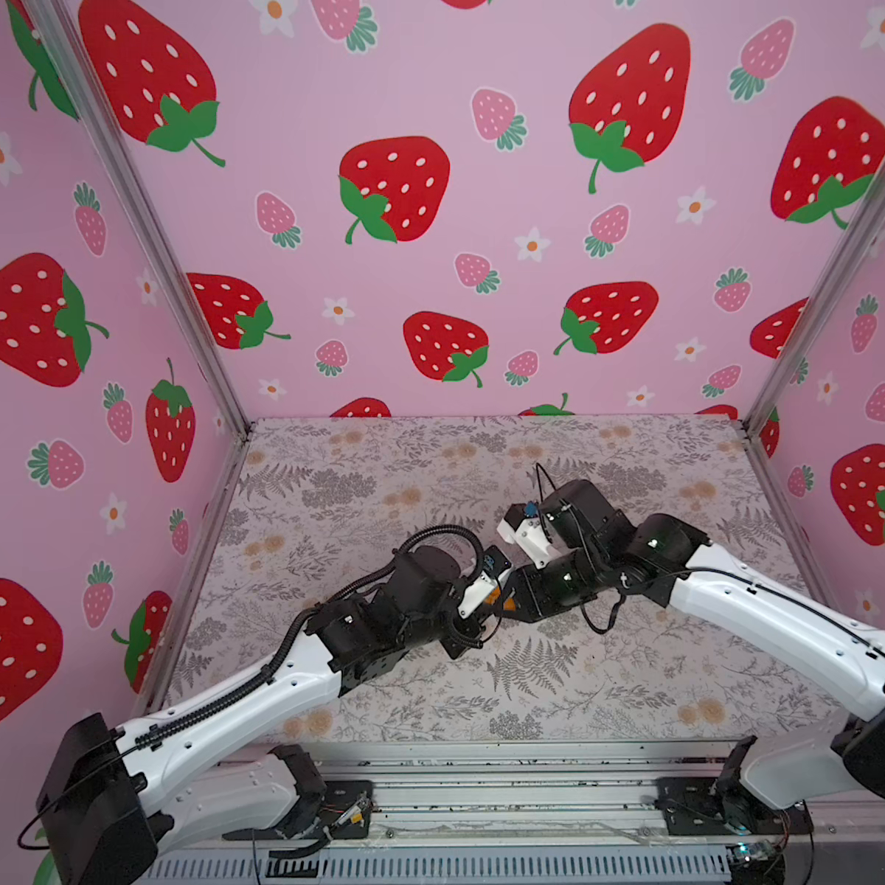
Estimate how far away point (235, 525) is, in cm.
106.7
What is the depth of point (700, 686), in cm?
86.5
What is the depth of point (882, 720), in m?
0.41
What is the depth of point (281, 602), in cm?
96.1
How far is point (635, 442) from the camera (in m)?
1.21
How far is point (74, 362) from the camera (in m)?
0.75
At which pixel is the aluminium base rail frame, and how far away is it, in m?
(583, 816), 0.755 m
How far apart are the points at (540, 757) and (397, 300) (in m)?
0.84
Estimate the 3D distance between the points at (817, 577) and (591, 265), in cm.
74.1
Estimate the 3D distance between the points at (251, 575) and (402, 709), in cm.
38.1
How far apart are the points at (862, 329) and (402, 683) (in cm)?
99.0
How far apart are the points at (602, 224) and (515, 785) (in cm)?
91.3
